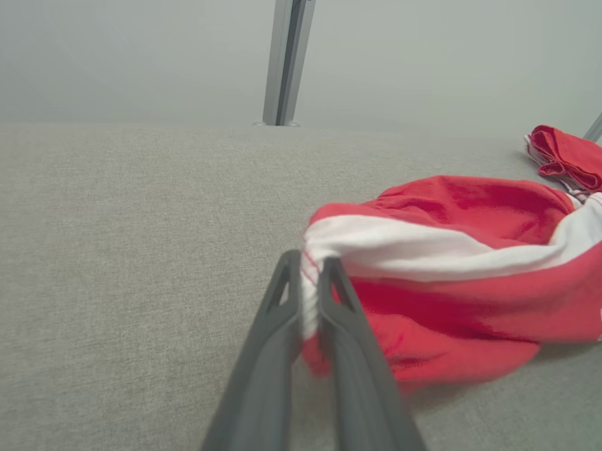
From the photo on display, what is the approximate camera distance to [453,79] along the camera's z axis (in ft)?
2.47

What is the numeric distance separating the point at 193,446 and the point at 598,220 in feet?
0.86

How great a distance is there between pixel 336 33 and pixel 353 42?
0.133ft

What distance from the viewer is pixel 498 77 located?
2.527ft

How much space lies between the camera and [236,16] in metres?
0.56

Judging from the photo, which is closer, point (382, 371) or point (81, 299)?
point (382, 371)

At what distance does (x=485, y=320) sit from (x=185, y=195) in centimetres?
21.2

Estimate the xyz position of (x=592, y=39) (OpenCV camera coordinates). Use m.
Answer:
(0.693, -0.444, 0.745)

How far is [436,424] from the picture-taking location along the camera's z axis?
0.557ft

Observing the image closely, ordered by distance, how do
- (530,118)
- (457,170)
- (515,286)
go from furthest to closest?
(530,118)
(457,170)
(515,286)

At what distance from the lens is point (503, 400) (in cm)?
18.5

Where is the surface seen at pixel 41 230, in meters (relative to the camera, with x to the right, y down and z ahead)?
(-0.159, 0.003, 0.212)

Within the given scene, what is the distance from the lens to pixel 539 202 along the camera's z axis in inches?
8.57

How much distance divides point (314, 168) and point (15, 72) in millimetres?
531

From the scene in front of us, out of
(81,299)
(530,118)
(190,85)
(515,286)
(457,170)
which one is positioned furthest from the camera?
(530,118)

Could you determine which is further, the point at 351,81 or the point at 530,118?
the point at 530,118

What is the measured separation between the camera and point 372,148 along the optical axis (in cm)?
38.5

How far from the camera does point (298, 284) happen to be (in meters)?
0.09

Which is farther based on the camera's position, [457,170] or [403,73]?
[403,73]

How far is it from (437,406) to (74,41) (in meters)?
0.66

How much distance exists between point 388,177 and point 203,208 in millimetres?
181

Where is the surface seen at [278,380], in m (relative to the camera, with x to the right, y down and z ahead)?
(-0.004, 0.029, 0.066)

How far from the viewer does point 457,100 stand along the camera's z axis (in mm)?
793
